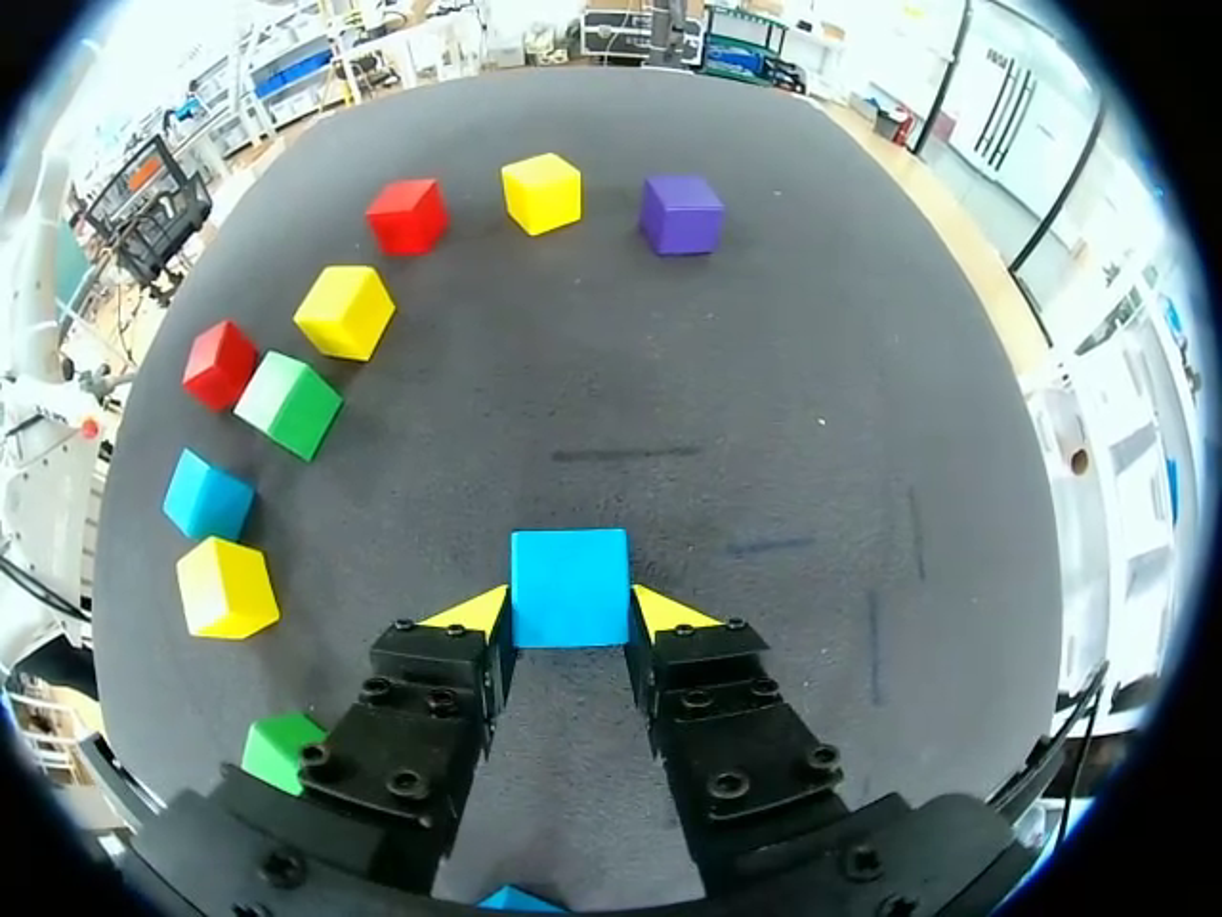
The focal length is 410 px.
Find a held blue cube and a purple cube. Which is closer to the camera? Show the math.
Held blue cube: pixel (569, 579), depth ≈ 10.0 cm
Purple cube: pixel (682, 213), depth ≈ 15.5 cm
Comparison: 10.0 < 15.5
Closer to the camera: held blue cube
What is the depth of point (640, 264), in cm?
17.6
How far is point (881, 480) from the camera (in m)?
0.13
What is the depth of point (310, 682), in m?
0.10
